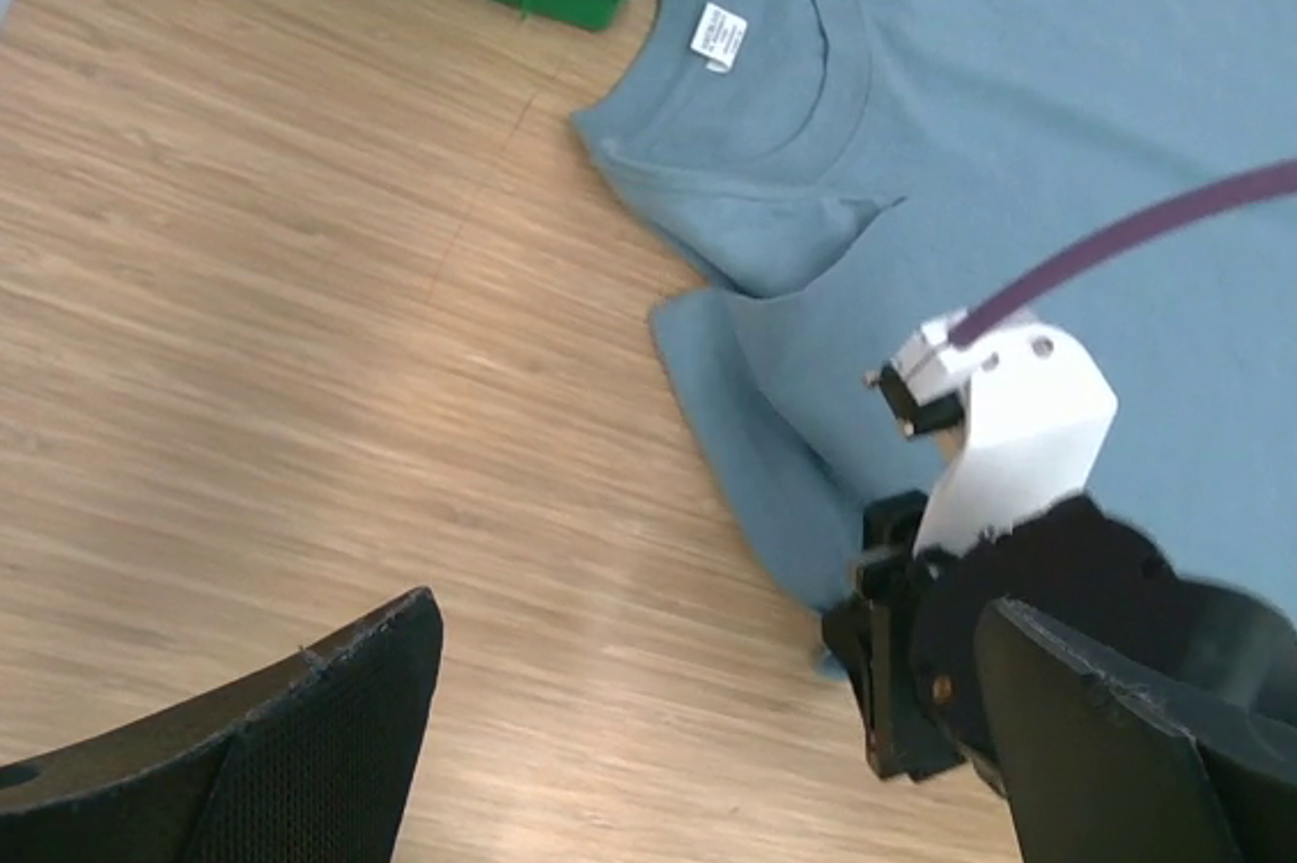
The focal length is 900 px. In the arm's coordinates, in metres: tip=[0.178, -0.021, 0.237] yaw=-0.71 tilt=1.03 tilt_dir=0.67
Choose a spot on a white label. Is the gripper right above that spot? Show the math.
White label: at (721, 28)
Going straight down, the gripper lands at: (550, 617)
Error right in the picture ~ 0.068 m
Error up in the picture ~ 0.268 m
Picture right, in the arm's axes = (cos(yaw), sin(yaw)) = (cos(-0.71), sin(-0.71)) = (0.758, -0.652)
Picture up, in the arm's axes = (-sin(yaw), cos(yaw)) = (0.652, 0.758)
Move = error right * picture right + error up * picture up = 0.068 * (0.758, -0.652) + 0.268 * (0.652, 0.758) = (0.226, 0.159) m
Target = tip + move = (0.178, -0.021) + (0.226, 0.159) = (0.404, 0.138) m
Distance to move = sqrt(0.226**2 + 0.159**2) = 0.276 m
Lined up (within 0.02 m)? 0.276 >= 0.02, so no
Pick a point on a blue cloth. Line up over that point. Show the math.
Blue cloth: at (930, 118)
Going straight down, the gripper lands at: (550, 617)
Error right in the picture ~ 0.177 m
Error up in the picture ~ 0.246 m
Picture right, in the arm's axes = (cos(yaw), sin(yaw)) = (cos(-0.71), sin(-0.71)) = (0.758, -0.652)
Picture up, in the arm's axes = (-sin(yaw), cos(yaw)) = (0.652, 0.758)
Move = error right * picture right + error up * picture up = 0.177 * (0.758, -0.652) + 0.246 * (0.652, 0.758) = (0.295, 0.071) m
Target = tip + move = (0.178, -0.021) + (0.295, 0.071) = (0.473, 0.050) m
Distance to move = sqrt(0.295**2 + 0.071**2) = 0.303 m
Lined up before moving (within 0.02 m)? 0.303 >= 0.02, so no
